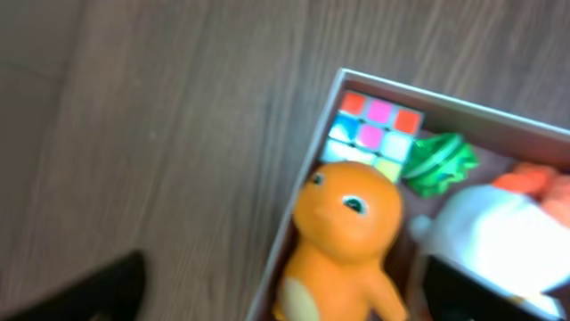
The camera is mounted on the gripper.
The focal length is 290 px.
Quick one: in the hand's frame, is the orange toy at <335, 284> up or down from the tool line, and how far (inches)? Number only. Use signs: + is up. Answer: -2.8
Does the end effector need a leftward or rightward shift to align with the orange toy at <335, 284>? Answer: right
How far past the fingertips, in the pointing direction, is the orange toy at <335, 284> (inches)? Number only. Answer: 2.1
